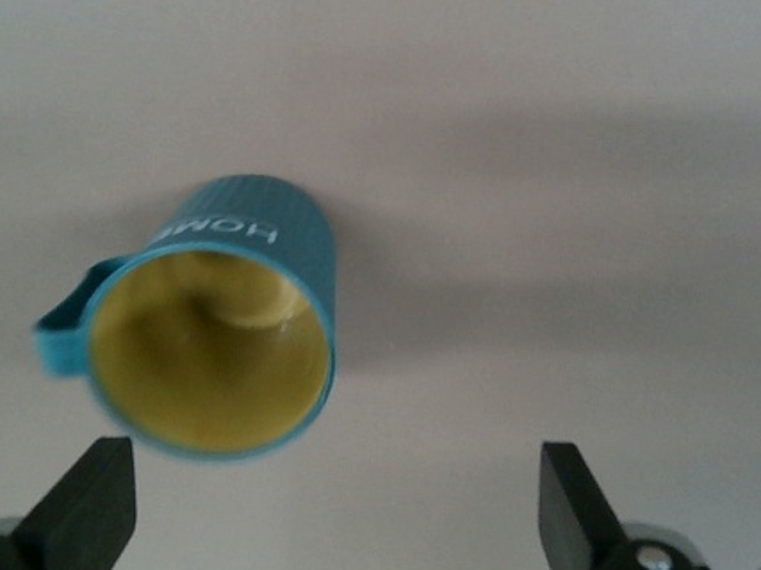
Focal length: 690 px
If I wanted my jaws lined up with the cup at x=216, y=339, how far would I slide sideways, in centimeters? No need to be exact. Left 6cm
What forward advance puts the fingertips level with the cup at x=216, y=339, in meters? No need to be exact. ~0.14m
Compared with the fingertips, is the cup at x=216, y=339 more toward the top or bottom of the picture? Top
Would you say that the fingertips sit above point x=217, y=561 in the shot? Yes
